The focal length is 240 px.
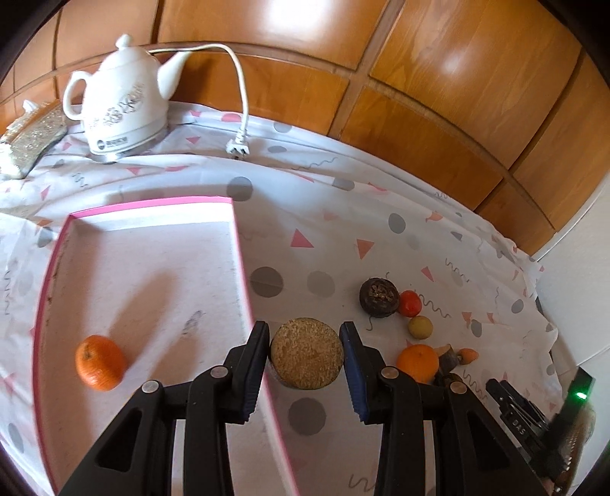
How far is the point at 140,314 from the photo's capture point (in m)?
0.153

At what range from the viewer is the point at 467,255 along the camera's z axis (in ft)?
1.112

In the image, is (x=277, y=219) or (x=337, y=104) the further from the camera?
(x=337, y=104)

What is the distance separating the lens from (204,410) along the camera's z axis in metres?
0.053

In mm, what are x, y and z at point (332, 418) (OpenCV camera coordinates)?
(24, 121, 158)

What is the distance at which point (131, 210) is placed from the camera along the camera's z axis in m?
0.179

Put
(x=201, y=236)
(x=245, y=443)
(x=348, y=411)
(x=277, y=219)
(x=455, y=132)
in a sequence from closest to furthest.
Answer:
1. (x=245, y=443)
2. (x=348, y=411)
3. (x=201, y=236)
4. (x=277, y=219)
5. (x=455, y=132)

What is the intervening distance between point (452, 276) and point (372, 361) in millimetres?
314

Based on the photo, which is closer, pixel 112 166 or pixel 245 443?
pixel 245 443

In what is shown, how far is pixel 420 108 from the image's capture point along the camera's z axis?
300 mm

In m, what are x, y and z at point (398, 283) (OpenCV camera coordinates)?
(0.115, 0.021, 0.267)

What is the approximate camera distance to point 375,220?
0.310 meters

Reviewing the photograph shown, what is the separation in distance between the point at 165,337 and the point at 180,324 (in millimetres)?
16

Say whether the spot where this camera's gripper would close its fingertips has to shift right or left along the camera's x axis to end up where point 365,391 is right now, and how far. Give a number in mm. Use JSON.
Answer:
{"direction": "right", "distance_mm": 21}

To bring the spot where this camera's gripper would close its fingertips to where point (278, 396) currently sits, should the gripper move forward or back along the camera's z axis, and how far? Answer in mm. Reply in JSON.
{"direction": "forward", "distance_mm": 26}

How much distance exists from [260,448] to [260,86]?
466 mm

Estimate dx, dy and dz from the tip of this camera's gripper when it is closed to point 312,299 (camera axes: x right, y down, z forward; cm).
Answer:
(0.9, -0.4, 8.5)

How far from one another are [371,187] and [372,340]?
0.671ft

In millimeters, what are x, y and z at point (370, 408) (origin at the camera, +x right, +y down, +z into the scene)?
(21, 44, 61)

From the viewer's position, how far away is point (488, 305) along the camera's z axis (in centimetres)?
31.5

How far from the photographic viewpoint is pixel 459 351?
0.746 feet

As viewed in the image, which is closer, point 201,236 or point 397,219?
point 201,236

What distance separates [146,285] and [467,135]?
21.25 inches

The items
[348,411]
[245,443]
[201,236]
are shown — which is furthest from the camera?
[201,236]

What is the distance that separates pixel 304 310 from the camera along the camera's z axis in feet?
0.676

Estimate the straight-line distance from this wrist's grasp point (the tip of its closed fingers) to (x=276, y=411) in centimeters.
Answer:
7.7

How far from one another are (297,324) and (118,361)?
0.126m
